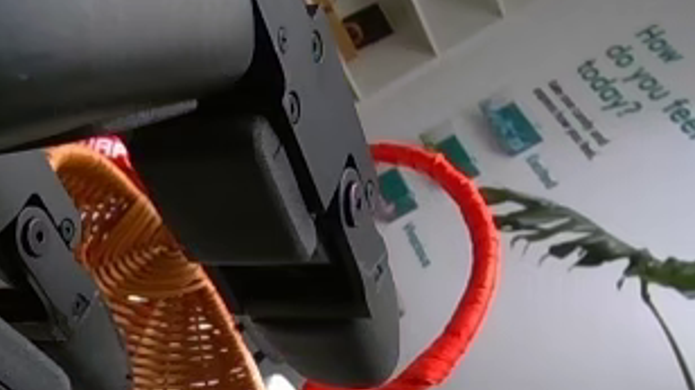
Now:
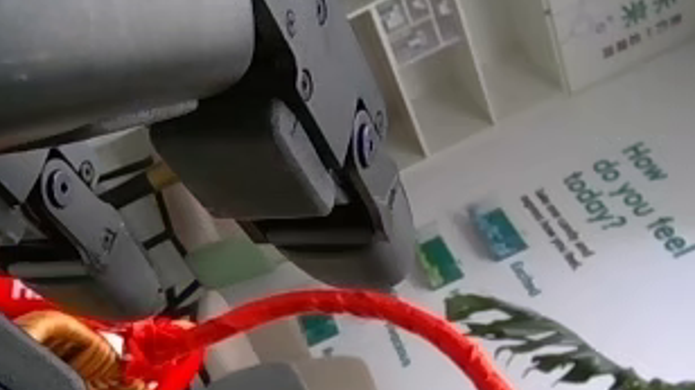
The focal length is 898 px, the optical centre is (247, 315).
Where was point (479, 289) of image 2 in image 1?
[494, 182]
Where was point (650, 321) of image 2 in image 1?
[668, 205]
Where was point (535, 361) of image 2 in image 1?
[551, 249]
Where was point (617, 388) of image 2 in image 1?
[632, 270]
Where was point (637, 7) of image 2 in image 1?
out of view
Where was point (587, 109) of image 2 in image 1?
out of view
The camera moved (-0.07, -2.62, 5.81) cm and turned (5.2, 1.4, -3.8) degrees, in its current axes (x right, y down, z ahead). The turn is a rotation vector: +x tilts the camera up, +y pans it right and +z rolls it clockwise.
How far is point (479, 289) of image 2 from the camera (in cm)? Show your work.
In image 1: (494, 182)
Lens distortion: small
Corrected for the turn = (494, 182) rotated by (-5.2, -1.4, 3.8) degrees = (474, 281)
Parallax in y = 281 - 289 = -8 px, too small to triangulate
Depth by eye ≈ 355.0 cm
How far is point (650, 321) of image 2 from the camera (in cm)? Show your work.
In image 1: (668, 205)
Lens distortion: small
Corrected for the turn = (668, 205) rotated by (-5.2, -1.4, 3.8) degrees = (643, 315)
Parallax in x = 643 - 650 = -7 px, too small to triangulate
Depth by eye ≈ 310.1 cm
